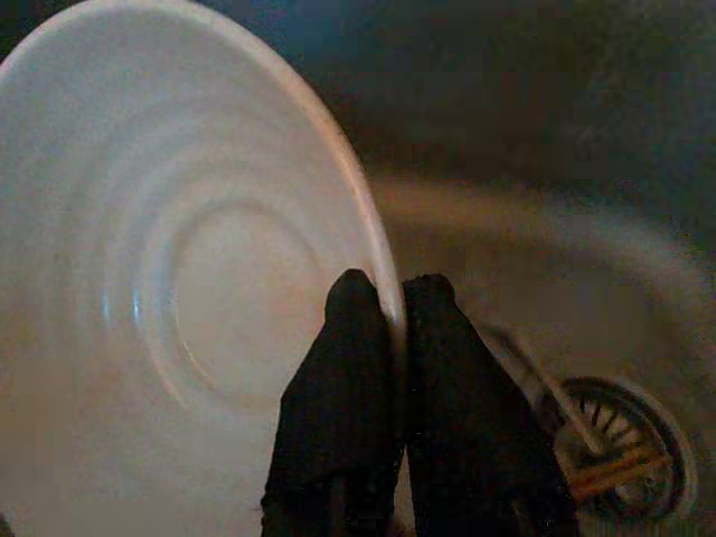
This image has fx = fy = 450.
Operator: Compute the depth of the surface at 616,186 in camera coordinates. Measure in m.
Robot: 0.289 meters
Operator: Compute the depth of the surface at 229,437 in camera coordinates. Measure in m.
Robot: 0.143 meters
Operator: Compute the depth of the surface at 356,339 in camera coordinates. Measure in m.
Robot: 0.071 meters
Operator: Compute the depth of the surface at 34,462 in camera coordinates. Measure in m.
Robot: 0.151 meters
Operator: Compute the depth of the surface at 52,85 in camera coordinates. Measure in m.
Robot: 0.123 meters
Operator: Compute the depth of the surface at 34,324 in camera coordinates. Measure in m.
Robot: 0.156 meters
Operator: What's the camera's distance to the surface at 235,290? Measure in m.
Robot: 0.138 meters
